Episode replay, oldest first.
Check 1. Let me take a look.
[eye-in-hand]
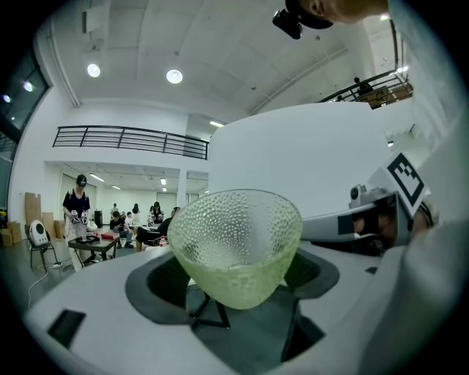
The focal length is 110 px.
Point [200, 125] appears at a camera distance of 555 cm.
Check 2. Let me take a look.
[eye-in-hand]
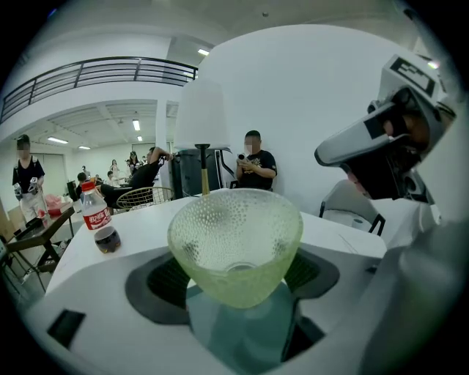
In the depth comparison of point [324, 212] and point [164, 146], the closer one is point [324, 212].
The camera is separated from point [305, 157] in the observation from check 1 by 120 cm.
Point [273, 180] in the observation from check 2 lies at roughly 131 cm from the camera.
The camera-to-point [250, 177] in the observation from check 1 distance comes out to 203 cm.
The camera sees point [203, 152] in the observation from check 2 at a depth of 30 cm.
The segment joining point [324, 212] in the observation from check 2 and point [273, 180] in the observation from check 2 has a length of 68 cm.
